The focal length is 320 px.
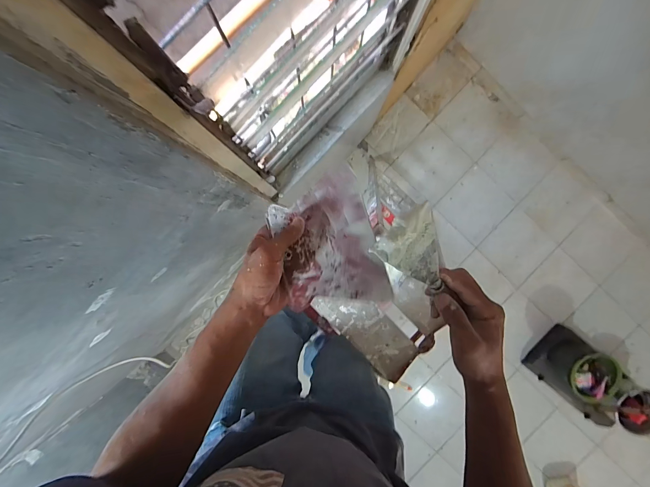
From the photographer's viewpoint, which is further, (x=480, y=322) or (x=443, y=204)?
(x=443, y=204)

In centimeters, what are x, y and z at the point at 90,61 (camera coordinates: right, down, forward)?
(-18.7, -14.5, 25.2)

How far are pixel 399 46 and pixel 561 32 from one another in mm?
1101

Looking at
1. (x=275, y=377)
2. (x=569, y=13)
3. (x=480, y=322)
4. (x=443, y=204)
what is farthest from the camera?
(x=443, y=204)

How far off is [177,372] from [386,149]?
200.0 cm

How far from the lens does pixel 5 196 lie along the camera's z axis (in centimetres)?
25.3

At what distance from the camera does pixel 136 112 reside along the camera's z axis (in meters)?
0.328

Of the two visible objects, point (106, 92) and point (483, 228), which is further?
point (483, 228)

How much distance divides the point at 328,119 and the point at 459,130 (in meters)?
1.255

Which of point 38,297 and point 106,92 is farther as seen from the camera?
point 38,297

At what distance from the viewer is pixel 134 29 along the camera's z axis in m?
0.292

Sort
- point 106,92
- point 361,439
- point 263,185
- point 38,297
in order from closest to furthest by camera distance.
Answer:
point 106,92
point 38,297
point 361,439
point 263,185

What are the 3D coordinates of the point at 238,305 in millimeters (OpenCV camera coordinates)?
(-98, 70, 358)

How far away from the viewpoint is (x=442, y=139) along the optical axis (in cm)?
205.8

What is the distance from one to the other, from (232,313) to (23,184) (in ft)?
0.706

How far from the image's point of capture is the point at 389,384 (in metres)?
2.211

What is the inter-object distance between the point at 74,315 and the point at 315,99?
0.904 m

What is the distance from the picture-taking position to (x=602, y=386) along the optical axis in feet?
5.854

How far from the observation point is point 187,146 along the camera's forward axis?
0.456 metres

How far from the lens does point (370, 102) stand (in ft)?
4.191

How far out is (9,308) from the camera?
1.232ft

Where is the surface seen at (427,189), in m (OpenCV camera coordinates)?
(0.689, -0.364, 2.120)

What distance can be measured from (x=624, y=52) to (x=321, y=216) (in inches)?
74.99
